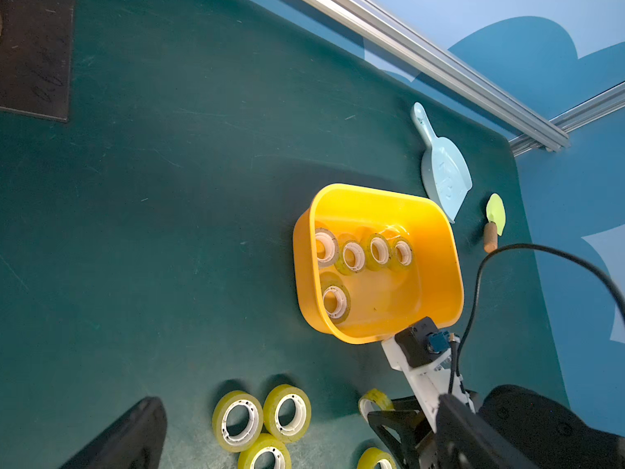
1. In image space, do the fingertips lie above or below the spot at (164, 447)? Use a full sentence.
The fingertips appear above the spot at (164, 447) in the picture.
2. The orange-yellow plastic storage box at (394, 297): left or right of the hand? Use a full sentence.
Relative to the gripper, the orange-yellow plastic storage box at (394, 297) is on the right.
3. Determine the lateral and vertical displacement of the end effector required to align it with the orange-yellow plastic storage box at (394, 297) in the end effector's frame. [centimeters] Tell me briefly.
You'd move 13 centimeters right and 16 centimeters down.
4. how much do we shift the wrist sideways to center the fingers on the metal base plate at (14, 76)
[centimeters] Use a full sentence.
The left/right gap between the gripper fingers and the metal base plate at (14, 76) measures 24 centimeters left.
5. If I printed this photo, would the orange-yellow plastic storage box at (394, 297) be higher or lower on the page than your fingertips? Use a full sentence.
The orange-yellow plastic storage box at (394, 297) is higher in the photo.
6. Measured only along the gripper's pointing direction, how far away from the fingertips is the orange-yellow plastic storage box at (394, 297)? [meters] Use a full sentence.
The remaining forward travel before the fingers are even with the orange-yellow plastic storage box at (394, 297) is 0.25 meters.
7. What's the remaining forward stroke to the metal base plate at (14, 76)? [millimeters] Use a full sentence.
Along the tool axis, the metal base plate at (14, 76) sits beyond the tool tip by 206 millimeters.
